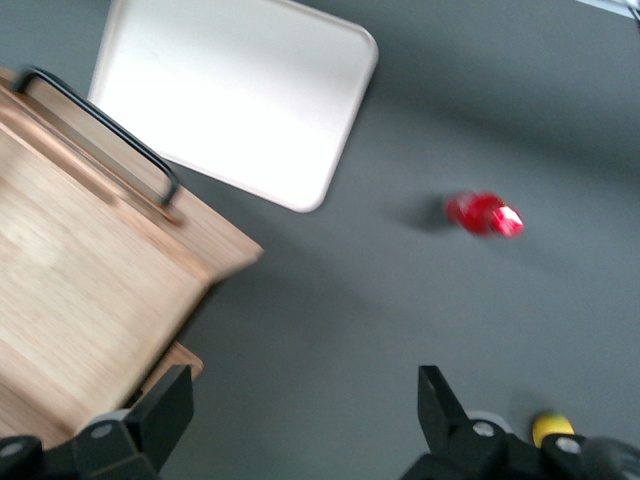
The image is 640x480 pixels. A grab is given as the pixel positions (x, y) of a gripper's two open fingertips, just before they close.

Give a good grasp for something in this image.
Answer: [[471, 241], [518, 190]]

